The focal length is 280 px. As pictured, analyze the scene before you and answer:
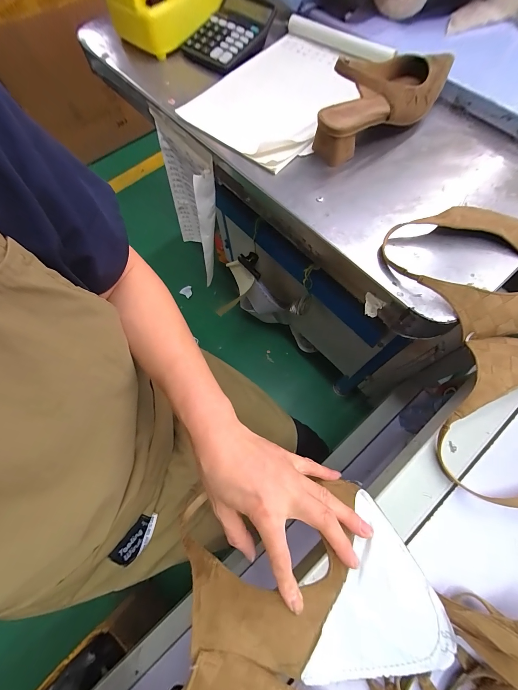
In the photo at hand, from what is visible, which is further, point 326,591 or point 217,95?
point 217,95

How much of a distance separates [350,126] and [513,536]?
1.575ft

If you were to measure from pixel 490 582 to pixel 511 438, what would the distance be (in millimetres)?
127

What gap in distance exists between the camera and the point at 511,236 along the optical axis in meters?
0.332

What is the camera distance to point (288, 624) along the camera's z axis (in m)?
0.226

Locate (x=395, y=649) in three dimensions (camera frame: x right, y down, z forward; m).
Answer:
(0.103, 0.230, 0.212)

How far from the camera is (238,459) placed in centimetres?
24.1

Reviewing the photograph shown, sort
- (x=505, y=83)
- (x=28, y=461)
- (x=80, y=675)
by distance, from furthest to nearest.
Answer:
(x=80, y=675), (x=505, y=83), (x=28, y=461)

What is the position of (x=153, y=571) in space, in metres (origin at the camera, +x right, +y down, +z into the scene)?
(-0.151, 0.326, 0.404)

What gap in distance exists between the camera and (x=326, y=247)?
36.2 centimetres

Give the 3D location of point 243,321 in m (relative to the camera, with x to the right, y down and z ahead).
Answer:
(-0.064, -0.095, 1.145)

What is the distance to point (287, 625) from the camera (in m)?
0.226

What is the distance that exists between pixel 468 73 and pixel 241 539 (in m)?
0.879

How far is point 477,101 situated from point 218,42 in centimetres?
44.7

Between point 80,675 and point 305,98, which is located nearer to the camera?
point 305,98

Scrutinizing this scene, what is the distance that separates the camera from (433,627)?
8.32 inches

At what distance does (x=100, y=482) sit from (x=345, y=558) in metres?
0.227

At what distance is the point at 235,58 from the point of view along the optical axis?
49.2 cm

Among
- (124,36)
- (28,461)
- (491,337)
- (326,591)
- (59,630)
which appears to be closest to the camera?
(28,461)

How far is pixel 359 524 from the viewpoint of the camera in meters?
0.247

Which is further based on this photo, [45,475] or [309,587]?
[309,587]

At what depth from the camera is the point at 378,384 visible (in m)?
0.800

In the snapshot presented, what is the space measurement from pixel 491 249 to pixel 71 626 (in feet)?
4.810
